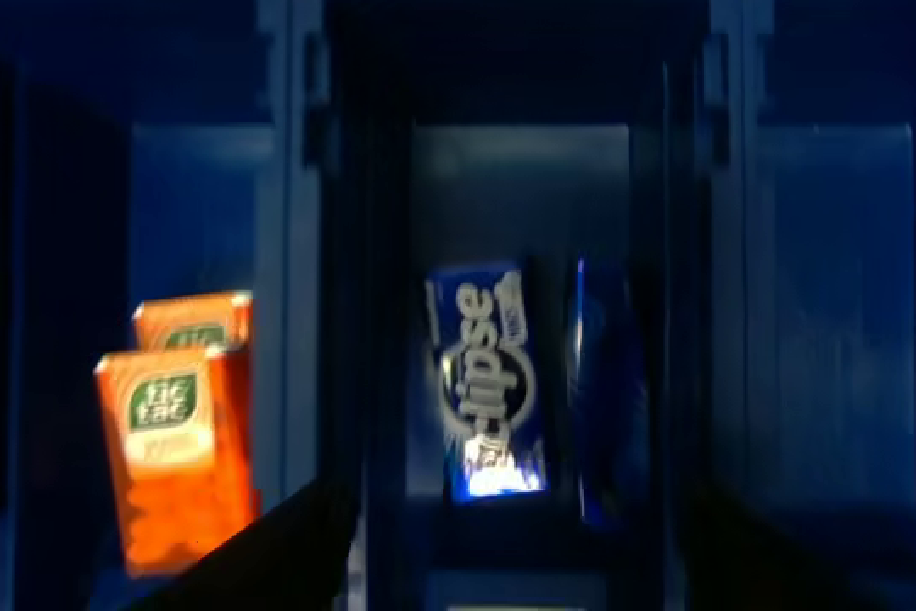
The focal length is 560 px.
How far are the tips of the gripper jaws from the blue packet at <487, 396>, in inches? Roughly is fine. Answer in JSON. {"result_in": 3}
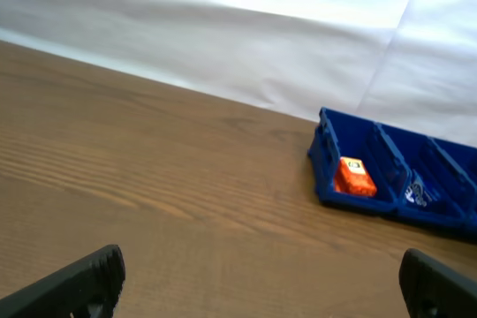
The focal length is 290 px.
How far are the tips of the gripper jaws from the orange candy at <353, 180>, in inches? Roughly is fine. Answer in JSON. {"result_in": 12}
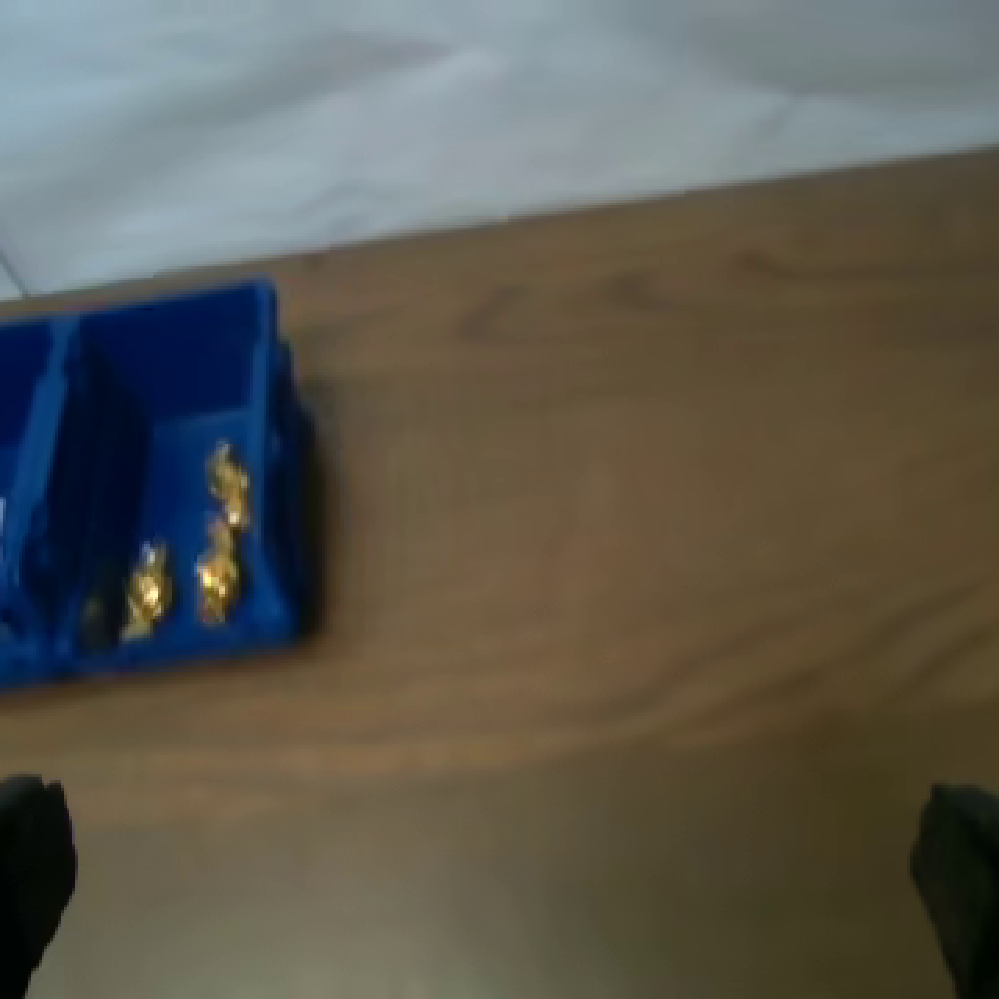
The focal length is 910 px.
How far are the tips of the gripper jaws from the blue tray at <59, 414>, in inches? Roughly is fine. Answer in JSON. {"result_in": 14}
